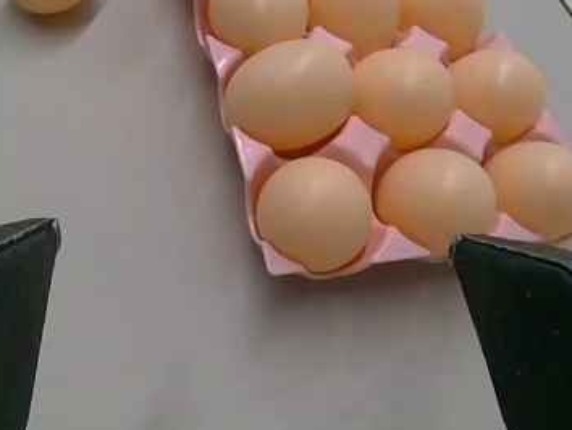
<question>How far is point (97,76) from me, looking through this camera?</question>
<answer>26.8 centimeters</answer>
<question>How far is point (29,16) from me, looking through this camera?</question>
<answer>27.7 centimeters</answer>
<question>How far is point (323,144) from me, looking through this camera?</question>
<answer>24.1 centimeters</answer>
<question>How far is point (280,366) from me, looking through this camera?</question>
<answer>21.5 centimeters</answer>
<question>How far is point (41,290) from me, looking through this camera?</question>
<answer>9.1 centimeters</answer>
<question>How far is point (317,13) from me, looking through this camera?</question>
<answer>27.0 centimeters</answer>
